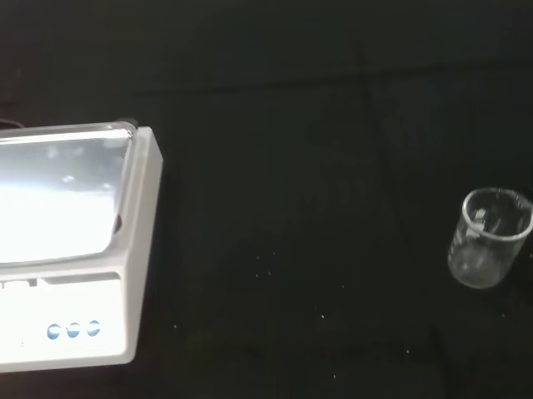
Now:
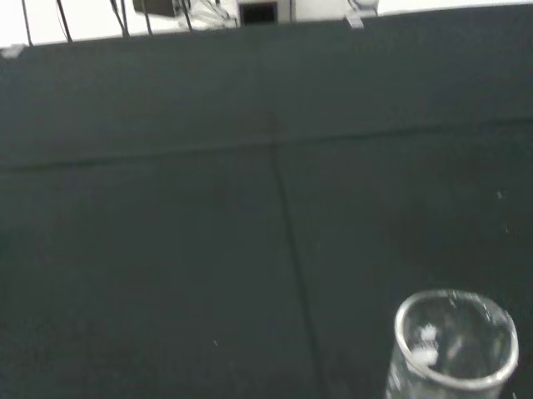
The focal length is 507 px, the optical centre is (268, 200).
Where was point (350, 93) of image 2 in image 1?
[428, 31]
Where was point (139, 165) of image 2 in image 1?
[266, 92]
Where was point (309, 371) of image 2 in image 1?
[401, 237]
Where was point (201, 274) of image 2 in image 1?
[324, 175]
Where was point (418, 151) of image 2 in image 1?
[483, 85]
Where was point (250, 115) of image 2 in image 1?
[346, 51]
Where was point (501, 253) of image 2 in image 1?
out of view
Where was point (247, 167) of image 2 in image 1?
[348, 96]
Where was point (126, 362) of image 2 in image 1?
[284, 227]
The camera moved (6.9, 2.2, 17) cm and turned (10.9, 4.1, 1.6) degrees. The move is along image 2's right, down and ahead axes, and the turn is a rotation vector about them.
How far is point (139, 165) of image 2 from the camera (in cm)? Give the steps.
In image 1: (266, 92)
Lens distortion: small
Without the rotation = (266, 92) rotated by (-10.9, -4.1, -1.6) degrees = (228, 190)
Disparity in x = 228 - 139 = 89 px
Pixels from centre = 228 - 268 = -40 px
Depth = (focal length * move right - pixels from centre * move ahead) / disparity = (507 * 6.9 - (-40) * 17) / 89 = (3498.3 - (-680)) / 89 = 4178.3 / 89 = 46.9 cm
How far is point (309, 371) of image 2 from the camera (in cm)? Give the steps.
In image 1: (401, 237)
Lens distortion: small
Without the rotation = (401, 237) rotated by (-10.9, -4.1, -1.6) degrees = (369, 332)
Disparity in x = 369 - 309 = 60 px
Pixels from centre = 369 - 268 = 101 px
Depth = (focal length * move right - pixels from centre * move ahead) / disparity = (507 * 6.9 - 101 * 17) / 60 = (3498.3 - 1717) / 60 = 1781.3 / 60 = 29.7 cm
